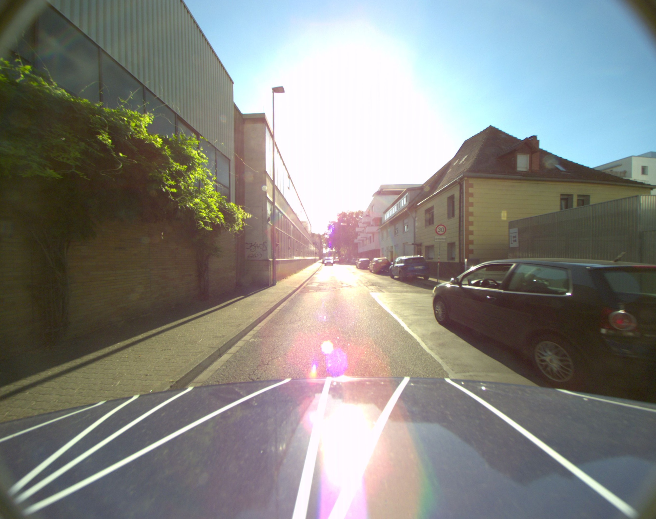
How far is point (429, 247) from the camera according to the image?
18.9 metres

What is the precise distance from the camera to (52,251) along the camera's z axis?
3.65 metres

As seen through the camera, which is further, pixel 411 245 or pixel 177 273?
pixel 411 245

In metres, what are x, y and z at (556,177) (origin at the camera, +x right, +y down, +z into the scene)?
(14.01, -5.23, 14.21)

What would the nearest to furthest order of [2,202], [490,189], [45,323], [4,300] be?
[2,202]
[4,300]
[45,323]
[490,189]

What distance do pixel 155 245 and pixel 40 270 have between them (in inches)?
93.3

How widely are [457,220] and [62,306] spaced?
53.0 ft

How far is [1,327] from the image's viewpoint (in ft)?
10.4

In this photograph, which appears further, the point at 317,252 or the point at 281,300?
the point at 317,252

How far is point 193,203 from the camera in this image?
17.0 ft

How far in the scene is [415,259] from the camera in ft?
46.6

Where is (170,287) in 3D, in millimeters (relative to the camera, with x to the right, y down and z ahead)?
(-4371, 699, 6336)

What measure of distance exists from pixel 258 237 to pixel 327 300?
200 inches

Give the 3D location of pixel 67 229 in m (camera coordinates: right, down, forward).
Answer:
(-4.40, -0.54, 3.87)

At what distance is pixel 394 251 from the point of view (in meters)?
29.7

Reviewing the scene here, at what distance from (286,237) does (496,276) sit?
15343 millimetres

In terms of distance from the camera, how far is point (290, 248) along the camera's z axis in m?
19.7

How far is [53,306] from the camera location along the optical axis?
3.58 m

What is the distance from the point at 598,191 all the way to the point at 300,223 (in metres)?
24.5

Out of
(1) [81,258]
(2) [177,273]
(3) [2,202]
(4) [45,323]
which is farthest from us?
(2) [177,273]

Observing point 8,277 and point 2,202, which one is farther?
point 8,277

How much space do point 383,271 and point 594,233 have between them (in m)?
14.9

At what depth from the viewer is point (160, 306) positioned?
5978 millimetres
